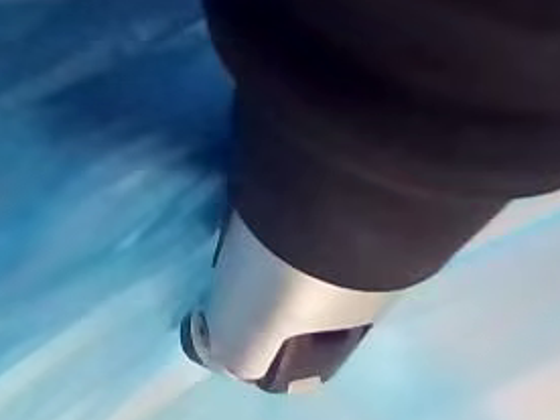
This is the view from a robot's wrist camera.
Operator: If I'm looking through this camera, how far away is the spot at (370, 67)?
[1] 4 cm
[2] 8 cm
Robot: 2
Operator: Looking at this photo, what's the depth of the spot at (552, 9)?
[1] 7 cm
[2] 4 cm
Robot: 1
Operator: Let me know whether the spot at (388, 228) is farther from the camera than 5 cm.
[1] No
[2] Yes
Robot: 2
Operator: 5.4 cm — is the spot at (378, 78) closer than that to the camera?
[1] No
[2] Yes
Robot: 1
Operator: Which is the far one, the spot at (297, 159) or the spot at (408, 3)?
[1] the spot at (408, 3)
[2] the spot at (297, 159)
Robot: 2
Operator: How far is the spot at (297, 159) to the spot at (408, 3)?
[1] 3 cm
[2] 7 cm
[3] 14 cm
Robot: 1
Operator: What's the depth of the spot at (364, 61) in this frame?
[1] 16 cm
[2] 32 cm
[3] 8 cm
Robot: 3
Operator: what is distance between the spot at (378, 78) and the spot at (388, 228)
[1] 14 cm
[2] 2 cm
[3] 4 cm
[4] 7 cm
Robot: 3
